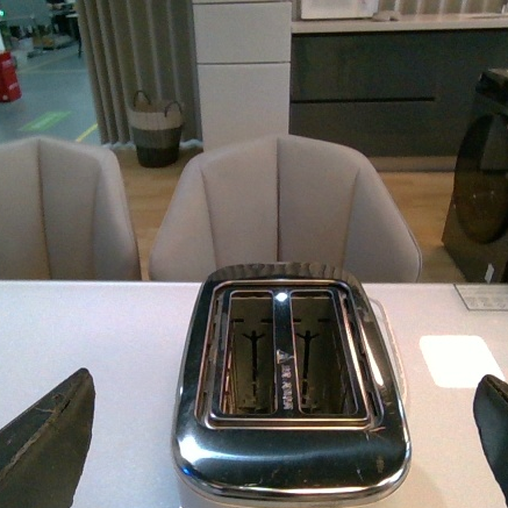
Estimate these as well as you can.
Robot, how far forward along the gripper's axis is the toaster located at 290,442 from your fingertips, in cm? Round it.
Roughly 12 cm.
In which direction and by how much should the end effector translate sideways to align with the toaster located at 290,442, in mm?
19 mm right to line up with the toaster located at 290,442.
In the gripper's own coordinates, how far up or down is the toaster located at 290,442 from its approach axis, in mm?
The up/down offset of the toaster located at 290,442 from the tool axis, in gripper coordinates, is 154 mm down.
